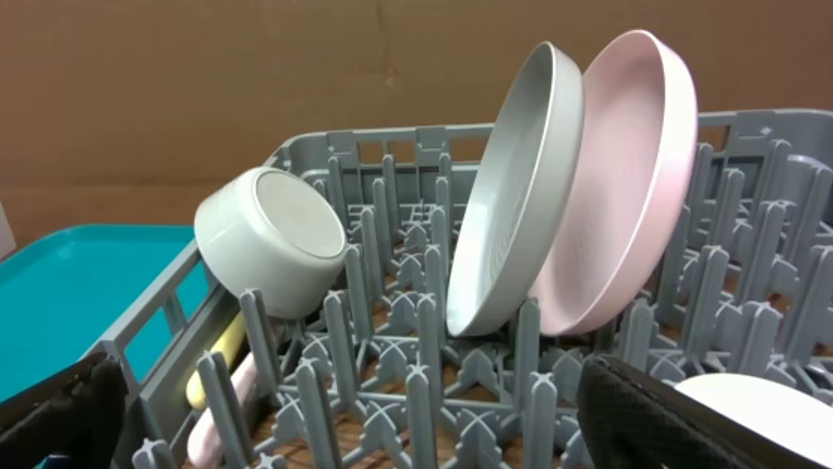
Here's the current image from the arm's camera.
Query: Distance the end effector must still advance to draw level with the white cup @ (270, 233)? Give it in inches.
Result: 8.1
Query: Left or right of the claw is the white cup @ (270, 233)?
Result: left
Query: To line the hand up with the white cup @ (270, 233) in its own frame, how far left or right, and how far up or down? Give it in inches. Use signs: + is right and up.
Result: (-2.1, -3.1)
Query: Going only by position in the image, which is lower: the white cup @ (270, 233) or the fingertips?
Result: the fingertips
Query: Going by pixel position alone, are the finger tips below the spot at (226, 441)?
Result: no
